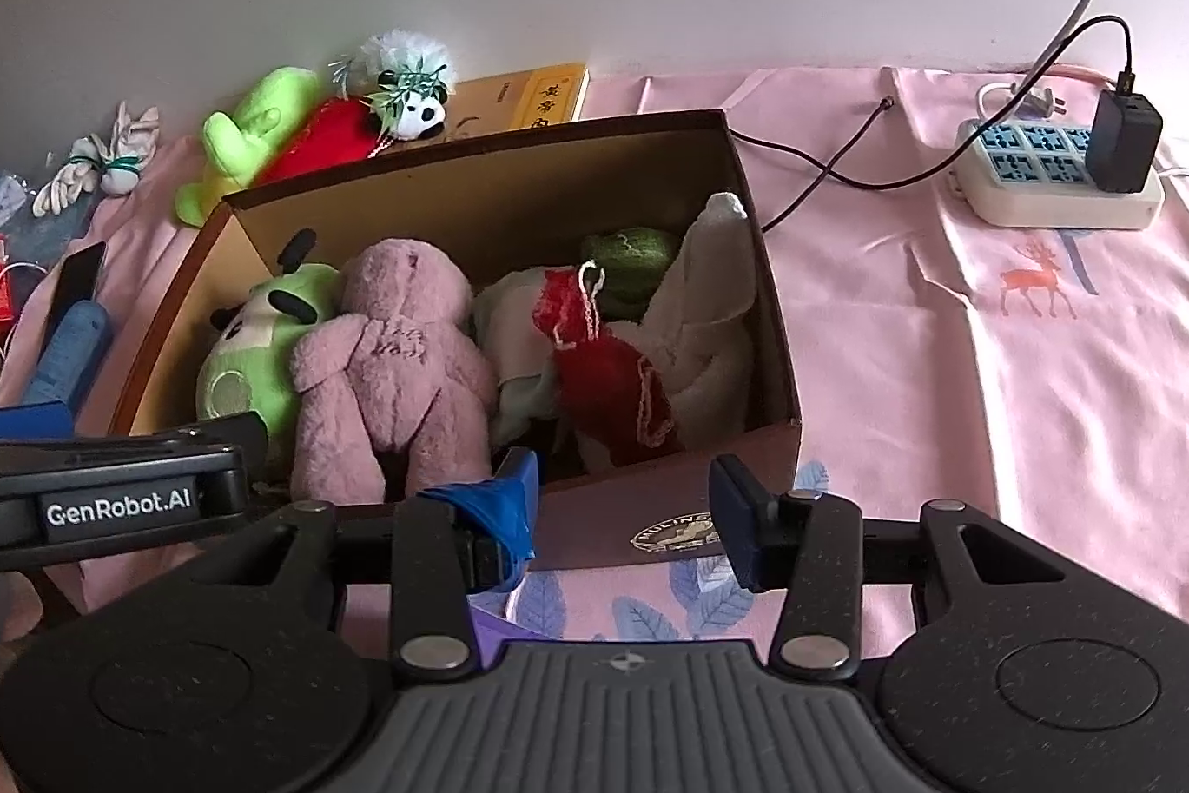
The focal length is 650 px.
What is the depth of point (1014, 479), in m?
0.276
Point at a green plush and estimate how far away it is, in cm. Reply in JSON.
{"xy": [246, 373], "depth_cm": 24.8}
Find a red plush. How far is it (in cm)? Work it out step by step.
Position in the image: (612, 393)
Opposite edges: (559, 379), (639, 352)
Size in pixels = sqrt((639 - 559)**2 + (379 - 352)**2) = 84 px
Actual size ~ 3.5 cm
Depth = focal length * actual size / size in pixels = 650 * 3.5 / 84 = 27.1 cm
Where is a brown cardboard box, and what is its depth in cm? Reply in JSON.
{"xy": [506, 201], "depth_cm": 37.1}
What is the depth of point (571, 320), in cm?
27.4
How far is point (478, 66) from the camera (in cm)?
58.5
